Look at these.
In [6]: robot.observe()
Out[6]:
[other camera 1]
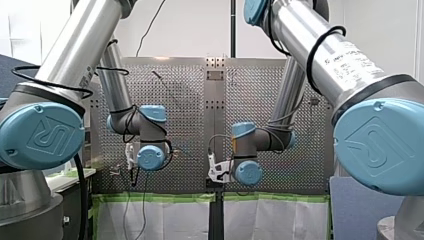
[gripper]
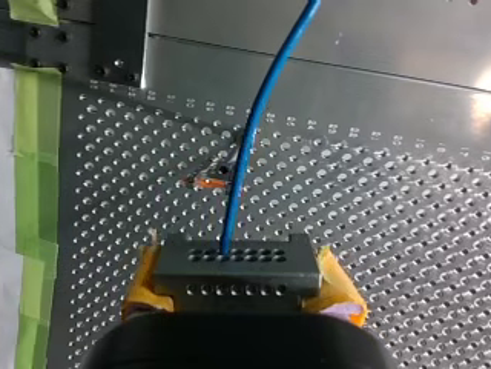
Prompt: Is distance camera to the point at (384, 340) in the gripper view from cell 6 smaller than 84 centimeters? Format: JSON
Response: {"answer": true}

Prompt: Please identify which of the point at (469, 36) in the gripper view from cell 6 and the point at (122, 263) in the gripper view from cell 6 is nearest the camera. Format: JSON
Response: {"answer": "point at (469, 36) in the gripper view from cell 6"}

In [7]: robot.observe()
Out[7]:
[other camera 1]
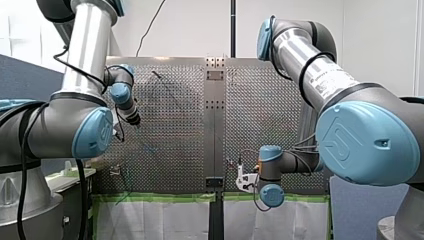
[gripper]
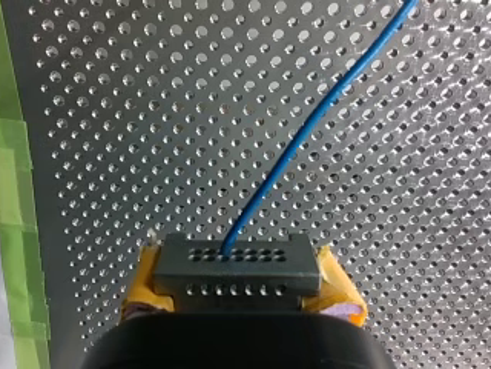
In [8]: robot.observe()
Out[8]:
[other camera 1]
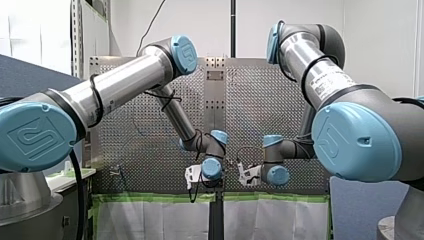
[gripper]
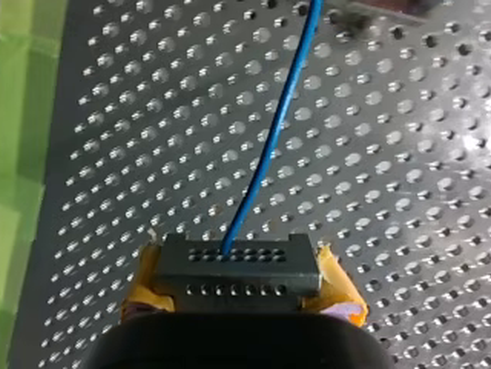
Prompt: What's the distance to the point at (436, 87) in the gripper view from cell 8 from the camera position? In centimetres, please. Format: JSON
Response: {"answer_cm": 29.0}

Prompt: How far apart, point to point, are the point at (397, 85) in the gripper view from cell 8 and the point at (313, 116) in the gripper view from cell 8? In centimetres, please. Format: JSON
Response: {"answer_cm": 5.5}

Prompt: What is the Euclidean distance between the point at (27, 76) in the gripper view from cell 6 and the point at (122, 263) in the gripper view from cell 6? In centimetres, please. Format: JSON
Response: {"answer_cm": 22.1}

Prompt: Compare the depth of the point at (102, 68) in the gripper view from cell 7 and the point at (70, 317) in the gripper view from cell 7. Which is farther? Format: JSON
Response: {"answer": "point at (70, 317) in the gripper view from cell 7"}

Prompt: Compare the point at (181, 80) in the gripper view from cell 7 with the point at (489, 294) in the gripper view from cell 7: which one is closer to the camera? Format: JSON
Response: {"answer": "point at (181, 80) in the gripper view from cell 7"}

